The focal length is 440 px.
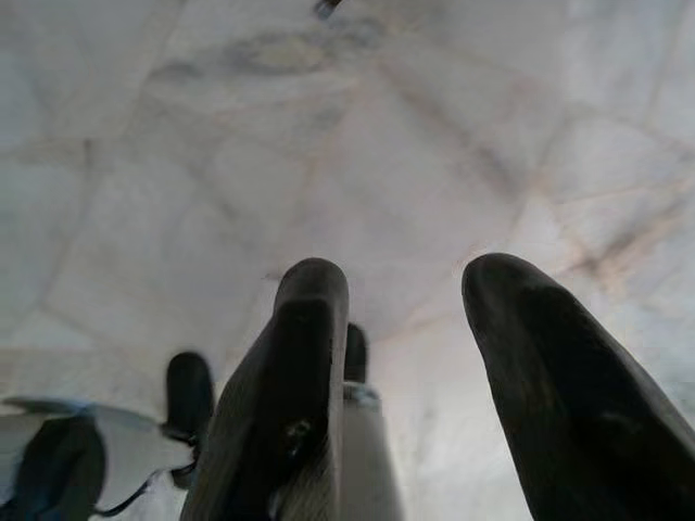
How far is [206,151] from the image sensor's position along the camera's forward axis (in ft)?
2.23

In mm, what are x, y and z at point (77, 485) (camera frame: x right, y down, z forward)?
(-194, 164, 314)

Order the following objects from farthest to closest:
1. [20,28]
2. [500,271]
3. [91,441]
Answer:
1. [20,28]
2. [91,441]
3. [500,271]

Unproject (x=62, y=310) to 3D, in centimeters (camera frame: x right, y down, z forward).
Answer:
(-44.0, 8.4, 67.3)

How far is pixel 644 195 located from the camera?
644mm

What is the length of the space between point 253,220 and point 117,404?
342 millimetres

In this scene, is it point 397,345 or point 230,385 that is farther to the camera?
point 397,345

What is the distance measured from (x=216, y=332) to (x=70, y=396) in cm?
24.5

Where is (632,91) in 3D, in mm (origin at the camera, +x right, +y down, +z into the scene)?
(427, -248, 655)

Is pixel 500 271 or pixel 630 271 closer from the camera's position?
pixel 500 271

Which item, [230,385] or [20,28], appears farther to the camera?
[20,28]

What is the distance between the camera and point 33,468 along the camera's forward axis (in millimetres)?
294

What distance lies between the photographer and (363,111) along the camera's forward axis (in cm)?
66.9

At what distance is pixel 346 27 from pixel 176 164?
340 millimetres

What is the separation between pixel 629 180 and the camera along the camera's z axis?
0.65m

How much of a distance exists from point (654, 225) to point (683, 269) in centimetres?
7.6

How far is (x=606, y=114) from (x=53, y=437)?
2.520 feet

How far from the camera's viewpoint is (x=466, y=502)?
62.9cm

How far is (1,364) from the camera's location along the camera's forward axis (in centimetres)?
67.4

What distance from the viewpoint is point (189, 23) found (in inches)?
27.80

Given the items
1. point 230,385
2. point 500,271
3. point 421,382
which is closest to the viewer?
point 230,385

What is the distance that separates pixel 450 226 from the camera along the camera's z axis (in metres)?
0.65

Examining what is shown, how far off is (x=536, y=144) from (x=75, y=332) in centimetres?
75.5
